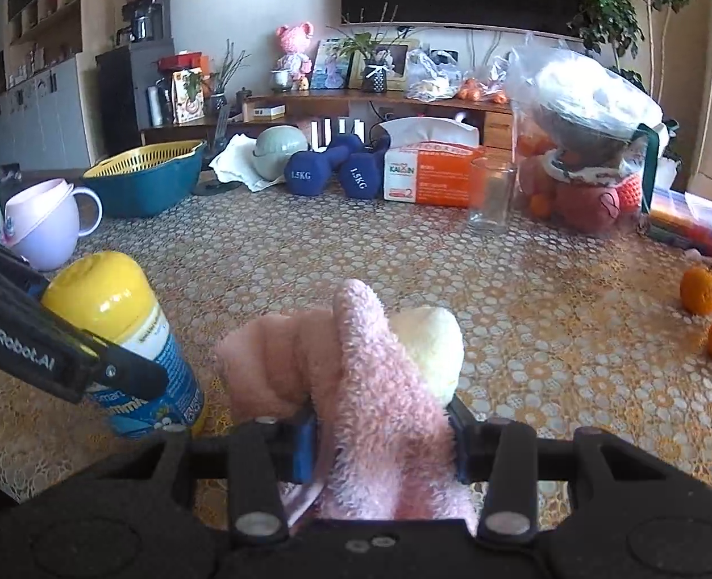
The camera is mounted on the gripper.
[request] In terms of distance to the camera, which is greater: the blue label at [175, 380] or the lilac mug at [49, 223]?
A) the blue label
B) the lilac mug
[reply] B)
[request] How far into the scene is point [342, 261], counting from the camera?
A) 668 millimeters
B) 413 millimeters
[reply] B)
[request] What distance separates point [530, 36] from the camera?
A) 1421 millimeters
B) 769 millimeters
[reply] A)
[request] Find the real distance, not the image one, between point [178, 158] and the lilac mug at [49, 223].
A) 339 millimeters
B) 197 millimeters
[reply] B)
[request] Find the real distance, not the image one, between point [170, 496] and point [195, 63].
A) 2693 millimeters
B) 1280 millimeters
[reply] A)
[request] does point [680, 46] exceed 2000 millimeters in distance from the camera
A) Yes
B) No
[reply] B)
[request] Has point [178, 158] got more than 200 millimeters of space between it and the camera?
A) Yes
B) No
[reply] A)
